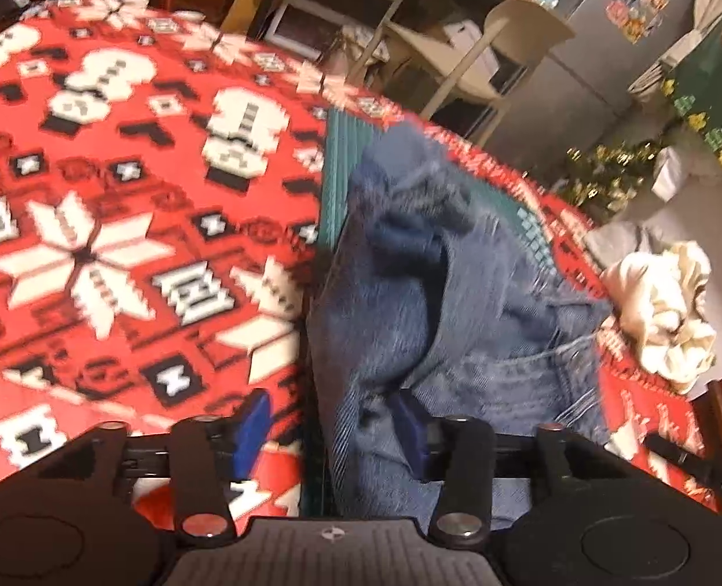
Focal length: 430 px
Which is the more faraway one, the red cloth at column 74, row 220 or the surface at column 187, row 225?
Answer: surface at column 187, row 225
Compute the depth of the surface at column 33, row 368 in camera coordinates. Answer in cm. Digits only.
Answer: 15.1
Let me know the depth of the surface at column 625, row 217. Answer in cm. Digits only.
Answer: 152.4
The surface at column 35, row 191 is how far from the camera, in cm? Digits only.
Answer: 19.6
depth check: the surface at column 421, row 343 vs the surface at column 597, row 463, which is farther
Answer: surface at column 421, row 343
Tell me how far into the scene the surface at column 77, row 459 sits, measured from the camera. Answer in cm. Digits only.
Answer: 7.6
The red cloth at column 74, row 220 to the surface at column 77, row 459, how far, in cm? Digits only.
Answer: 17.8
If you measured straight from the surface at column 35, row 191 to the surface at column 33, row 368 with a ruler, what would you get, in cm? Digits only.
Answer: 11.4
